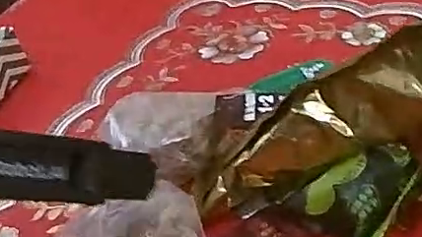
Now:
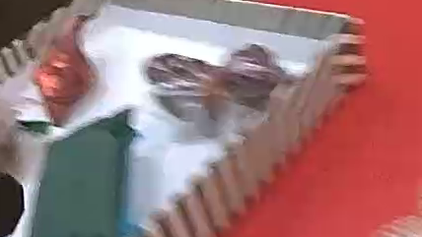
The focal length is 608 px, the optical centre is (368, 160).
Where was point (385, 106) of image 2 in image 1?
[40, 83]
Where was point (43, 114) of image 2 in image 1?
out of view
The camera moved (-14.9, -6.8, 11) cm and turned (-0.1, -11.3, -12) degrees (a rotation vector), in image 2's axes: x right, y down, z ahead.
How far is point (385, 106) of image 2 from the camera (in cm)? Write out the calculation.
In image 1: (40, 83)
Lens distortion: too large to triangulate
Depth by eye ≈ 32.1 cm
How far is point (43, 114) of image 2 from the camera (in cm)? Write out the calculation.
In image 1: out of view, so can't triangulate
Depth by eye ≈ 34.8 cm
